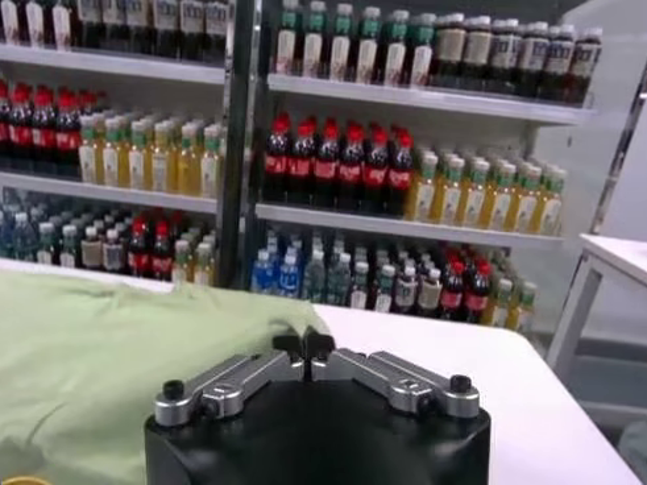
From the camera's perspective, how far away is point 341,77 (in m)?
1.214

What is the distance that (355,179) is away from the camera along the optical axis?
126.2cm

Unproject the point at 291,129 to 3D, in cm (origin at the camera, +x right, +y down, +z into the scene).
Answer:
(-9.6, -33.2, 129.1)

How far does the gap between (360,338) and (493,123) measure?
4.198 feet

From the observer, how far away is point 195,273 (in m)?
1.333

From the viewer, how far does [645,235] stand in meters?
1.889

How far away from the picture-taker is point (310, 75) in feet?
3.977

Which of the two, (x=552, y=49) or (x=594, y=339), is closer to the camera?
(x=552, y=49)

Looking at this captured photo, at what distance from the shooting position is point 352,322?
53.2cm

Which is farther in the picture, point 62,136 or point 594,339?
point 594,339

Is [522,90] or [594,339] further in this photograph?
[594,339]

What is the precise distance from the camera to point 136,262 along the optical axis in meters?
1.304

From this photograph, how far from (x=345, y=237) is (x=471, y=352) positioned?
101.0 cm

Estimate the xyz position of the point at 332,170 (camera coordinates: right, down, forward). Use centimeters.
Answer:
(2.4, -20.4, 125.7)

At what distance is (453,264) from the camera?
1346mm

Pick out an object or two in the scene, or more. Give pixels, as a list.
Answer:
- fabric [24,356]

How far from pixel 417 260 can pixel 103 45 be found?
3.703 ft

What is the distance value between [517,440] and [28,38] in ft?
4.881
